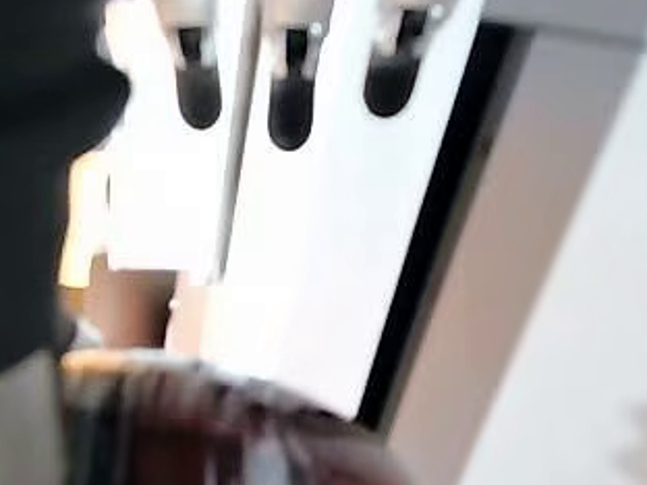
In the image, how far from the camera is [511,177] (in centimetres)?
29.5

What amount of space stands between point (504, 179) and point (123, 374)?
8.31 inches

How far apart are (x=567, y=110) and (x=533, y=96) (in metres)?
0.015

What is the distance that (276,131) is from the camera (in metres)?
0.181

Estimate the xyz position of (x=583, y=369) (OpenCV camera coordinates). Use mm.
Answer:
(124, 63, 347)

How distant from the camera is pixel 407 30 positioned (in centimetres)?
15.3

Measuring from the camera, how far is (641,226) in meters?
0.313

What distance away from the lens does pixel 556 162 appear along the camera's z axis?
294 mm

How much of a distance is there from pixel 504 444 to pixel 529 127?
17.4 cm

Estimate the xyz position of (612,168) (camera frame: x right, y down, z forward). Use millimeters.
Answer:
(115, -29, 298)

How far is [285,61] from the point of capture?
6.61 inches

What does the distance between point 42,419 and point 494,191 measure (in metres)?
0.250

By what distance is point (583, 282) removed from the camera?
1.063 feet

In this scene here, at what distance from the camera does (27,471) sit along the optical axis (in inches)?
2.93

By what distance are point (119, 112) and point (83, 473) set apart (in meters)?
0.072

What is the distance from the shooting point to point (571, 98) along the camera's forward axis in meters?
0.282

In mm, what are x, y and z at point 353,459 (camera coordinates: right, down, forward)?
(6, 42, 128)
